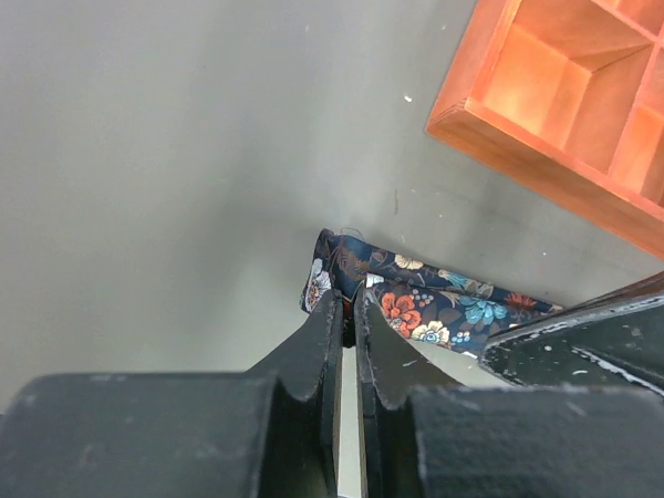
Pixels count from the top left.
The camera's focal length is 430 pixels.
Tell me how far into the scene pixel (576, 464) sits, measured from the camera. I need it in centimeters. Answer in JSON. Answer: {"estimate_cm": 2.9}
Estimate how far from the lens pixel (56, 58) is. I need it in centimeters. Answer in JSON. Answer: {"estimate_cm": 21.3}
Tell me how far it is between pixel (145, 30) and pixel (187, 341). I need it in centimeters. Answer in JSON. Answer: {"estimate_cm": 16.1}
For this image, determine the depth of pixel (145, 30). I need it in centimeters. Answer in JSON. Answer: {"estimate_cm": 22.1}
How far away from the viewer does pixel (187, 341) sit in centimeters? Answer in JSON. Answer: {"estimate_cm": 22.6}
